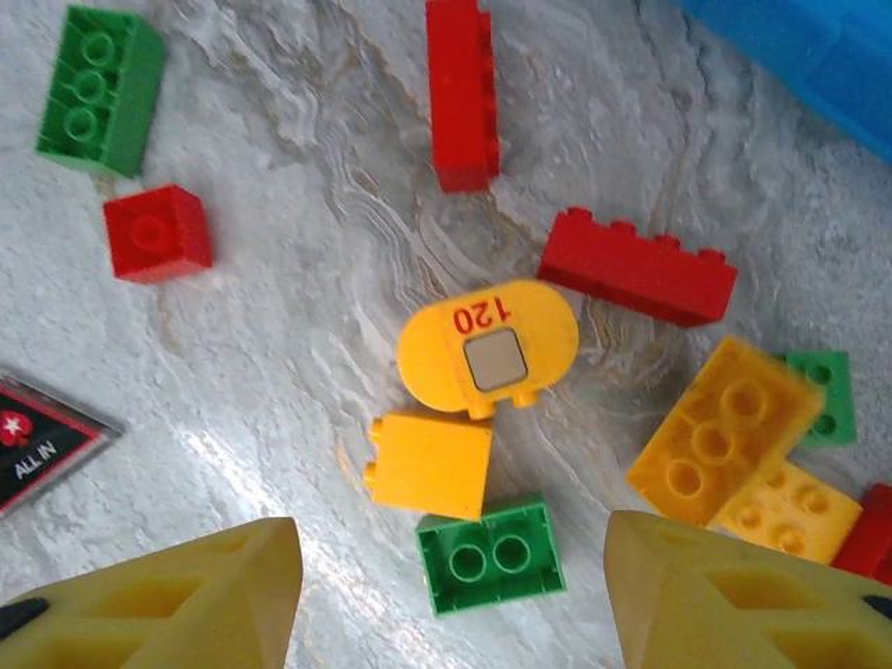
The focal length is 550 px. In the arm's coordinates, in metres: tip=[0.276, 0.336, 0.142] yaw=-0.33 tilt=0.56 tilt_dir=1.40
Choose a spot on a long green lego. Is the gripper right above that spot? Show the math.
Long green lego: at (825, 368)
Where the gripper would land: (479, 468)
Offset right in the picture ≈ 0.116 m
Offset up in the picture ≈ 0.032 m
Picture right, in the arm's axes = (cos(yaw), sin(yaw)) = (cos(-0.33), sin(-0.33)) = (0.946, -0.324)
Picture up, in the arm's axes = (-sin(yaw), cos(yaw)) = (0.324, 0.946)
Move = offset right · picture right + offset up · picture up = 0.116 · (0.946, -0.324) + 0.032 · (0.324, 0.946) = (0.120, -0.007) m
New position = tip + move = (0.276, 0.336) + (0.120, -0.007) = (0.396, 0.329) m
Length of the move = √(0.120² + (-0.007)²) = 0.120 m
Lined up (within 0.02 m)? 0.120 ≥ 0.02, so no
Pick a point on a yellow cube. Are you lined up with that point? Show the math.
Yellow cube: at (432, 466)
Where the gripper would land: (479, 468)
Offset right in the picture ≈ -0.016 m
Offset up in the picture ≈ 0.001 m
Picture right, in the arm's axes = (cos(yaw), sin(yaw)) = (cos(-0.33), sin(-0.33)) = (0.946, -0.324)
Picture up, in the arm's axes = (-sin(yaw), cos(yaw)) = (0.324, 0.946)
Move = offset right · picture right + offset up · picture up = -0.016 · (0.946, -0.324) + 0.001 · (0.324, 0.946) = (-0.015, 0.006) m
New position = tip + move = (0.276, 0.336) + (-0.015, 0.006) = (0.261, 0.342) m
Length of the move = √((-0.015)² + 0.006²) = 0.016 m
Lined up (within 0.02 m)? 0.016 < 0.02, so yes
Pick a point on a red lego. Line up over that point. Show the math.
Red lego: at (651, 278)
Where the gripper would land: (479, 468)
Offset right in the picture ≈ 0.060 m
Offset up in the picture ≈ 0.064 m
Picture right, in the arm's axes = (cos(yaw), sin(yaw)) = (cos(-0.33), sin(-0.33)) = (0.946, -0.324)
Picture up, in the arm's axes = (-sin(yaw), cos(yaw)) = (0.324, 0.946)
Move = offset right · picture right + offset up · picture up = 0.060 · (0.946, -0.324) + 0.064 · (0.324, 0.946) = (0.077, 0.041) m
New position = tip + move = (0.276, 0.336) + (0.077, 0.041) = (0.353, 0.377) m
Length of the move = √(0.077² + 0.041²) = 0.087 m
Lined up before moving (within 0.02 m)? 0.087 ≥ 0.02, so no
